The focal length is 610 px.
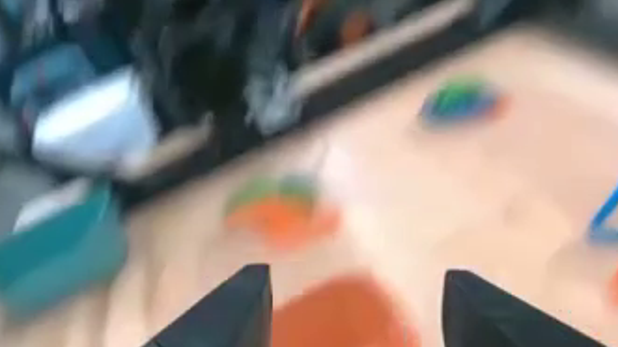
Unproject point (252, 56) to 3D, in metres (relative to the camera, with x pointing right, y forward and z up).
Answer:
(-0.049, 0.539, 0.103)

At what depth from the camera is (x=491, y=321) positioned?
8.4 centimetres

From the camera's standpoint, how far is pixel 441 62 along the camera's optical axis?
2.427 ft

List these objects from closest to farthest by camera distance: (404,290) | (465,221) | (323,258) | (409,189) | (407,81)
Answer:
(404,290) < (465,221) < (323,258) < (409,189) < (407,81)

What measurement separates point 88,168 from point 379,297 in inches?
19.02

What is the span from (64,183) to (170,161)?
5.10 inches

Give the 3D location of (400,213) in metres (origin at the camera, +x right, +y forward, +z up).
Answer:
(0.077, 0.508, -0.034)

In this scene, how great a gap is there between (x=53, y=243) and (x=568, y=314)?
1.800 feet

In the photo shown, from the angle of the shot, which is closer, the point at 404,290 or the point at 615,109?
the point at 404,290

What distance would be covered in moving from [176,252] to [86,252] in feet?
0.29

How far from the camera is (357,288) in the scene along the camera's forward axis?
0.37m

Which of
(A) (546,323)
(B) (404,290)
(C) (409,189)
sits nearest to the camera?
(A) (546,323)

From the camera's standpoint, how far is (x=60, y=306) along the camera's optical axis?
24.04 inches

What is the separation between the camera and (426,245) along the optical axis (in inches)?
18.08

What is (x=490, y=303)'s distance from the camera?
8.9 centimetres

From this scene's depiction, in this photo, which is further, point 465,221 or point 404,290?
point 465,221

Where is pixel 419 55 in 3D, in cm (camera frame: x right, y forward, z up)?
(13.7, 75.5, 14.6)

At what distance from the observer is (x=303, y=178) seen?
2.070ft

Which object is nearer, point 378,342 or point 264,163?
point 378,342

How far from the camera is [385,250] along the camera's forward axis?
1.559 feet

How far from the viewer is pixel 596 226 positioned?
402 mm

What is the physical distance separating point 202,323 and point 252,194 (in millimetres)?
571
